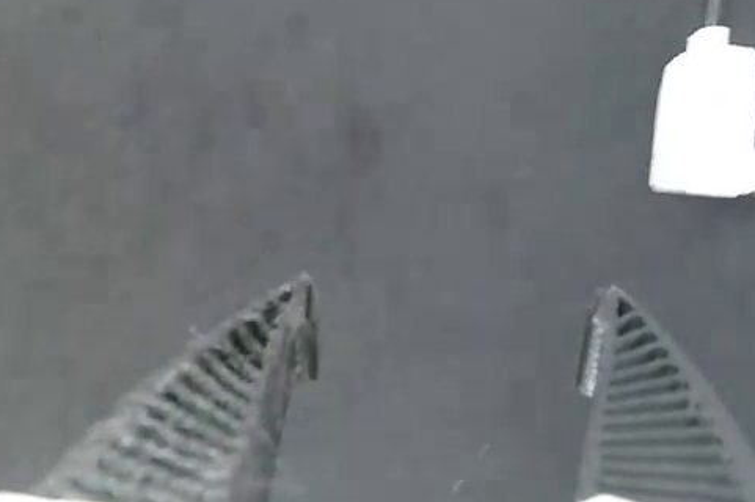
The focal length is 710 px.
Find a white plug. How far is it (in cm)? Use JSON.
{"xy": [707, 152], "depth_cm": 23.9}
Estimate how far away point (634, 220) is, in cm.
26.0
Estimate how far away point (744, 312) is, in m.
0.263
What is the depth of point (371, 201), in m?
0.258
